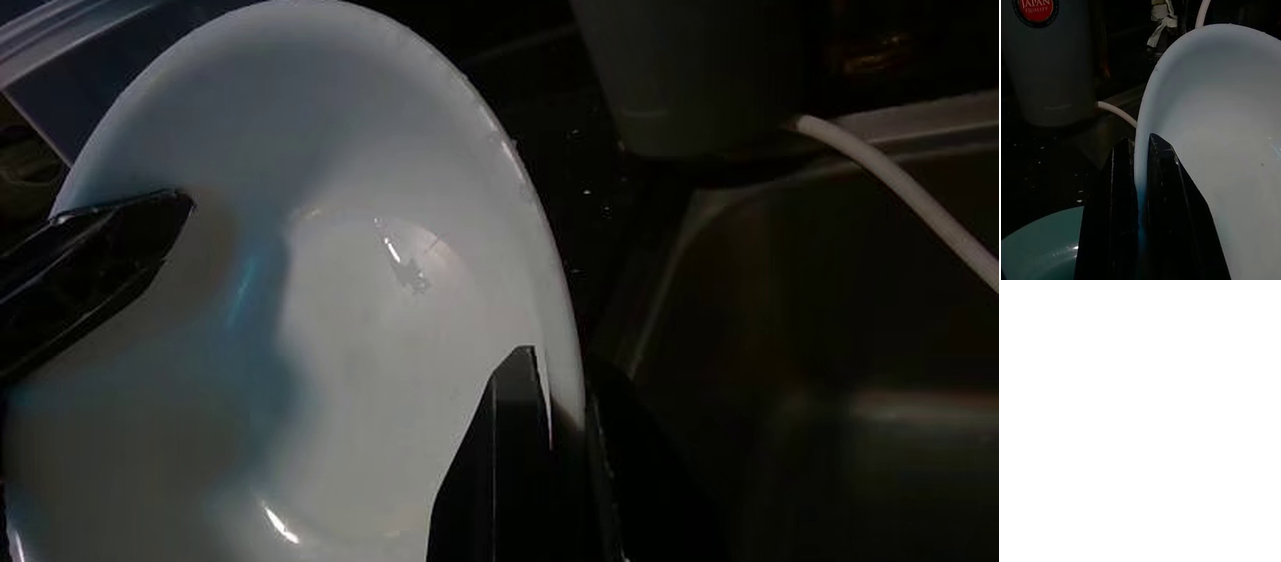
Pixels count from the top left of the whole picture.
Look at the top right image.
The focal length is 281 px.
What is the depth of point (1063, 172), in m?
0.30
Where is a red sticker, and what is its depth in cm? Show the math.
Pixel: (1036, 4)
Opposite edges: (1013, 3), (1057, 3)
Apparent size = 1057 - 1013 = 44 px
Real size ≈ 4.5 cm
Distance from the camera = focal length × real size / apparent size = 281 × 4.5 / 44 = 28.7 cm
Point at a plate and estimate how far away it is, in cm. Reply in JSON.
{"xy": [1248, 135], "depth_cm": 15.0}
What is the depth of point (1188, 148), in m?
0.13
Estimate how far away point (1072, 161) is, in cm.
31.9
